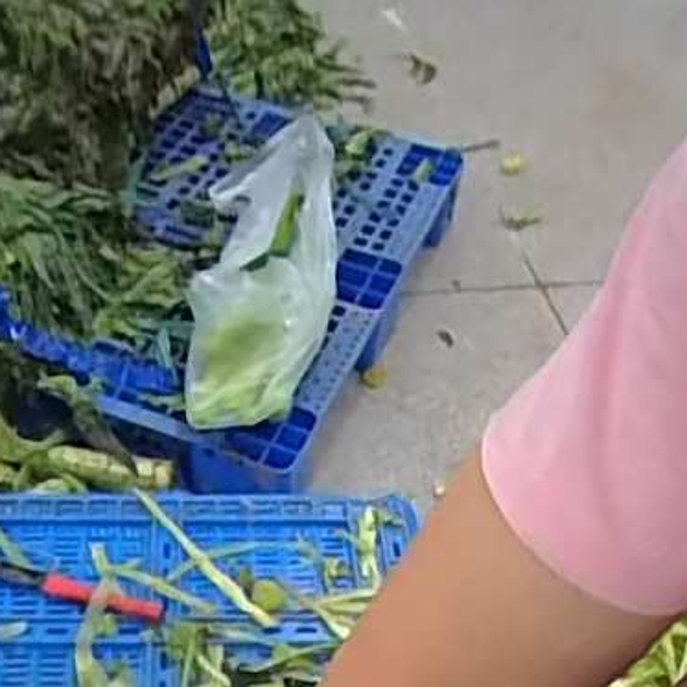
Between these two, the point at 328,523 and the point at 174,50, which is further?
the point at 174,50

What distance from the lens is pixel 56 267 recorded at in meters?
1.732

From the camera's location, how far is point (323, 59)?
9.120ft

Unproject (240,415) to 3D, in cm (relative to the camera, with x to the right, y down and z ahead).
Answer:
(-15.3, 10.6, 155.7)

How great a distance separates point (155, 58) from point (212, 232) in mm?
356

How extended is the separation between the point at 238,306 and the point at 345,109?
45.65 inches

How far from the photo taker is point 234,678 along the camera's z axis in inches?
41.68

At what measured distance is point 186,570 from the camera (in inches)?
45.11

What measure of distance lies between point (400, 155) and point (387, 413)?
674 mm

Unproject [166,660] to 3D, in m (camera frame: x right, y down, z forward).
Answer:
(-0.184, 0.331, 1.072)

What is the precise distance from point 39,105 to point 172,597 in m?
1.126

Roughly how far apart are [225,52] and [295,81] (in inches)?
8.20

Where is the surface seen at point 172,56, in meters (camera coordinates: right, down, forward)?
(-0.336, -0.559, 2.090)

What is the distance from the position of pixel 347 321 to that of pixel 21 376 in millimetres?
549

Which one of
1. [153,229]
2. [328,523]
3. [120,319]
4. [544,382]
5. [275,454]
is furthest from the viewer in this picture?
[153,229]

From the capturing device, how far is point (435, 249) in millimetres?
2152

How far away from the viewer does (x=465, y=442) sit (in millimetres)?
1878

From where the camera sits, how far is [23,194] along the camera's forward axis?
1765 millimetres

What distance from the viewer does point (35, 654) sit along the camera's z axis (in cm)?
105.8

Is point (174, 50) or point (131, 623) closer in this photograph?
point (131, 623)

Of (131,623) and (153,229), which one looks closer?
(131,623)

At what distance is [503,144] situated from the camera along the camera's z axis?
256.1 centimetres

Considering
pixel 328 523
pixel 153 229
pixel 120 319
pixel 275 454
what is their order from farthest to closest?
pixel 153 229 → pixel 120 319 → pixel 275 454 → pixel 328 523
